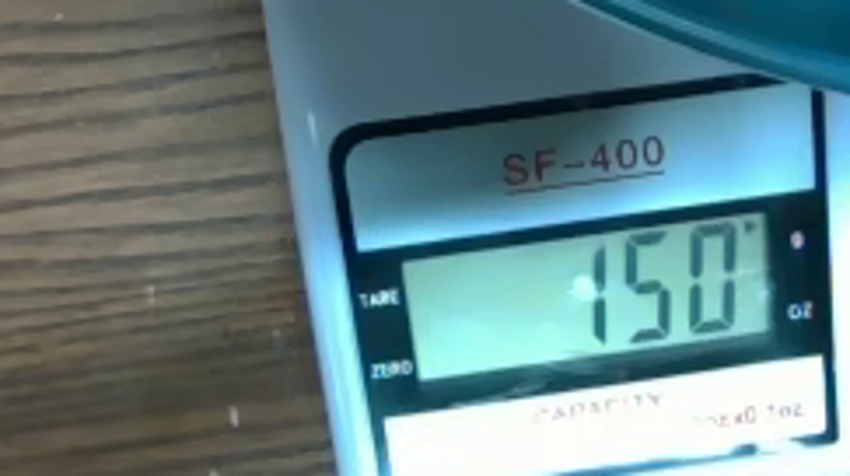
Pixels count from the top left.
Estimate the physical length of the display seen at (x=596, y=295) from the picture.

Around 0.052 meters

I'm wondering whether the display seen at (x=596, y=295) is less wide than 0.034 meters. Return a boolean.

True

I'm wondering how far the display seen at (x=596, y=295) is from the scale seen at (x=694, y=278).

Around 0.014 meters

